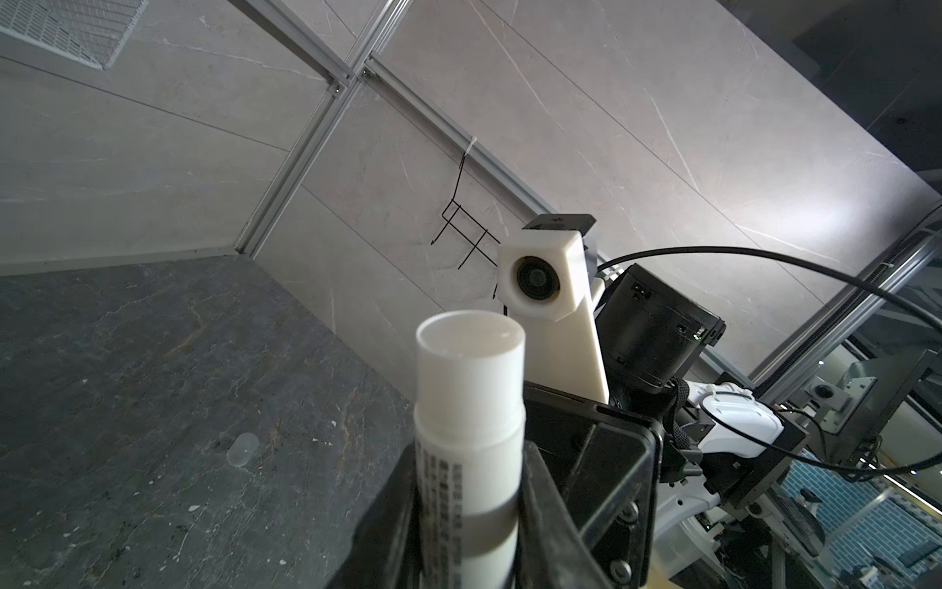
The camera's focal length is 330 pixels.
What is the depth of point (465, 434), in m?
0.066
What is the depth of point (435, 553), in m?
0.074
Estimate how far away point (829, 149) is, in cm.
59.7
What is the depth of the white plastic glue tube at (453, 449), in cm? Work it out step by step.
Real size ~ 2.3 cm
Edge pixels: (416, 449), (521, 449)
Size in the image = 521 - 416 = 105 px
Depth = focal length * real size / size in the image = 330 * 2.3 / 105 = 7.2 cm
